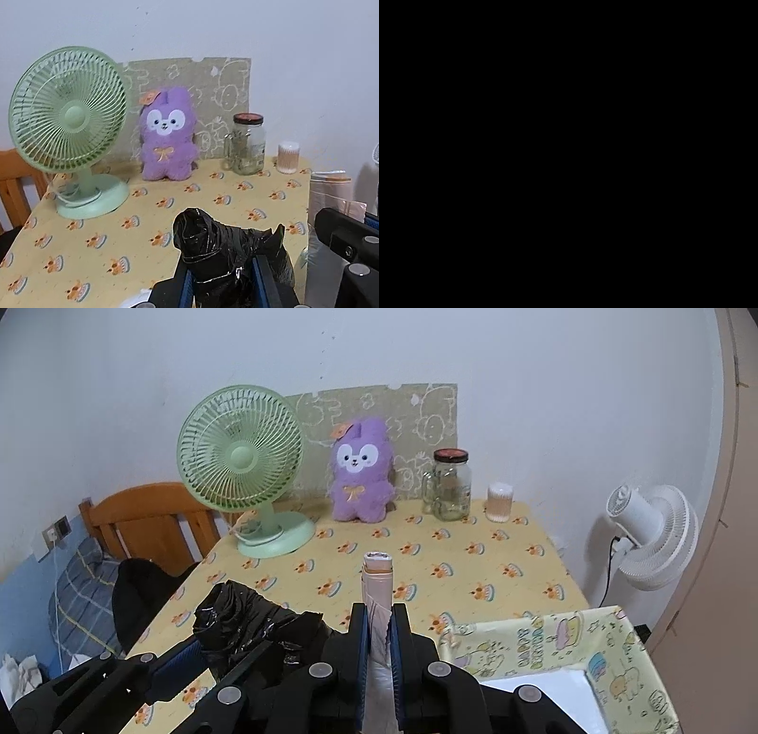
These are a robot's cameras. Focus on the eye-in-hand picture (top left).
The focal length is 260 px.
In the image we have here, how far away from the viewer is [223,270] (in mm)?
99

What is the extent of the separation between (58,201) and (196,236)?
0.532 metres

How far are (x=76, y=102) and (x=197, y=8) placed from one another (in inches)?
15.96

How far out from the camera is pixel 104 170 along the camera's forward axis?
2.256ft

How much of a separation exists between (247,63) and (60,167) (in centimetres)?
51.4

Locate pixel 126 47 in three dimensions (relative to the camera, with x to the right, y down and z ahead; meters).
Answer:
(-0.164, -0.272, 0.618)

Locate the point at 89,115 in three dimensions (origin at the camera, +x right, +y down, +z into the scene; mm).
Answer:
(-164, -66, 407)

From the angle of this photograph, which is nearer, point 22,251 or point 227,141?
point 22,251

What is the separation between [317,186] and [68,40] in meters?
0.682

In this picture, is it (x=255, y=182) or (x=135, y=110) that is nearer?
(x=255, y=182)

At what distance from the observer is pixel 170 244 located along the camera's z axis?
411mm

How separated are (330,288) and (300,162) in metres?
0.627

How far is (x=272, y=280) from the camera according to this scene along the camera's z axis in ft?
0.290

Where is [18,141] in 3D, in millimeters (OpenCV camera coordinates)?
(-280, -31, 363)

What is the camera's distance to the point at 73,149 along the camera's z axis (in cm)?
41.2

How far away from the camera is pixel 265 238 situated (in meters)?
0.123

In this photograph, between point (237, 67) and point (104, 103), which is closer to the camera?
point (104, 103)

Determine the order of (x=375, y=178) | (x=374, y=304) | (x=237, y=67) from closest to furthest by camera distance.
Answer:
(x=374, y=304), (x=237, y=67), (x=375, y=178)

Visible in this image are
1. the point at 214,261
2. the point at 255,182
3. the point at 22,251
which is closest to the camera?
the point at 214,261

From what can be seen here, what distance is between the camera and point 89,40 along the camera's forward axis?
23.55 inches

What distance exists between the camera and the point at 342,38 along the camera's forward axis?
0.635 meters

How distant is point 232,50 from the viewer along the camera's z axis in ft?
2.109

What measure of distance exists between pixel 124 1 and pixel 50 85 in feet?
1.142
